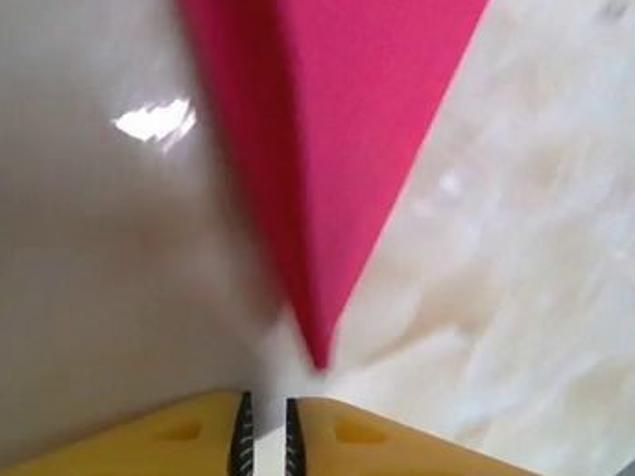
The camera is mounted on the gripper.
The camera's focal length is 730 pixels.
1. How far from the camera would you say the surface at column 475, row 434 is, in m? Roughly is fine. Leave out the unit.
0.14
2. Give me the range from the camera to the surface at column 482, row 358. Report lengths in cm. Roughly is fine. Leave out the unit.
13
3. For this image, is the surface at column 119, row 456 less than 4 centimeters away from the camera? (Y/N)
N.
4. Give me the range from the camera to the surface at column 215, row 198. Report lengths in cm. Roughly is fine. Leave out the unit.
8
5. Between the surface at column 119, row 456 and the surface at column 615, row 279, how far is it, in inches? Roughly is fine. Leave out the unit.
4
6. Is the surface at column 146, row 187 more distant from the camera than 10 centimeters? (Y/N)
N.
